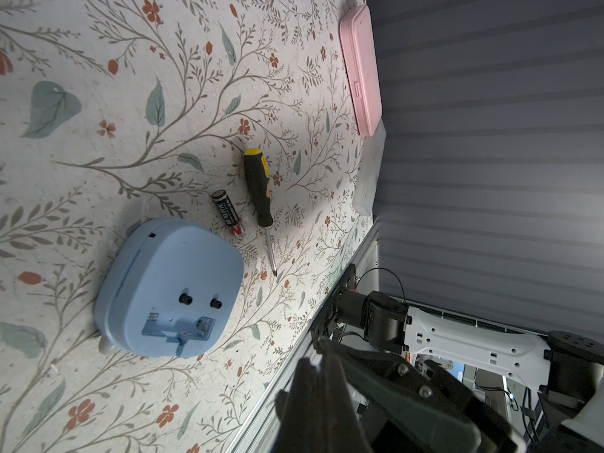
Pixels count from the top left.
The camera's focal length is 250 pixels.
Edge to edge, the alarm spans 3.6 inches.
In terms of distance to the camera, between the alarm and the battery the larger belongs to the battery.
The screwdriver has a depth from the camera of 10.5 inches.
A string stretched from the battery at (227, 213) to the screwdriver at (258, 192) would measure 1.6 inches.
